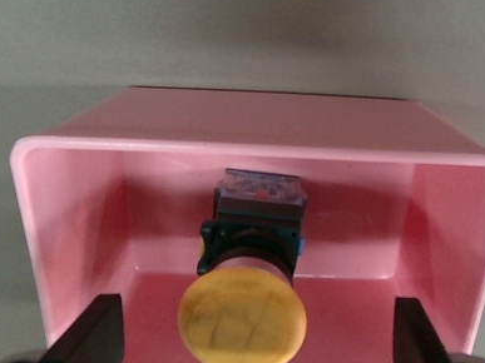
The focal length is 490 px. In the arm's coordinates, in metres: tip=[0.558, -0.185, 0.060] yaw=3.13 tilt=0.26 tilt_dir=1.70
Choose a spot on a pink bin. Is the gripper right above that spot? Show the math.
Pink bin: at (67, 195)
Spot straight below the gripper: (263, 310)
Offset right in the picture ≈ -0.062 m
Offset up in the picture ≈ 0.040 m
Picture right, in the arm's axes = (cos(yaw), sin(yaw)) = (cos(3.13), sin(3.13)) = (-1.000, 0.012)
Picture up, in the arm's axes = (-sin(yaw), cos(yaw)) = (-0.012, -1.000)
Move = offset right * picture right + offset up * picture up = -0.062 * (-1.000, 0.012) + 0.040 * (-0.012, -1.000) = (0.062, -0.041) m
New position = tip + move = (0.558, -0.185) + (0.062, -0.041) = (0.620, -0.226) m
Length of the move = sqrt(0.062^2 + (-0.041)^2) = 0.074 m
Lined up (within 0.02 m)? 0.074 >= 0.02, so no
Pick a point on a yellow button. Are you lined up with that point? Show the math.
Yellow button: at (242, 323)
Spot straight below the gripper: (263, 310)
Offset right in the picture ≈ -0.005 m
Offset up in the picture ≈ 0.012 m, ignoring height (the point only appears below the landing spot because of the viewpoint)
Picture right, in the arm's axes = (cos(yaw), sin(yaw)) = (cos(3.13), sin(3.13)) = (-1.000, 0.012)
Picture up, in the arm's axes = (-sin(yaw), cos(yaw)) = (-0.012, -1.000)
Move = offset right * picture right + offset up * picture up = -0.005 * (-1.000, 0.012) + 0.012 * (-0.012, -1.000) = (0.005, -0.012) m
New position = tip + move = (0.558, -0.185) + (0.005, -0.012) = (0.563, -0.197) m
Length of the move = sqrt(0.005^2 + (-0.012)^2) = 0.013 m
Lined up (within 0.02 m)? 0.013 < 0.02, so yes
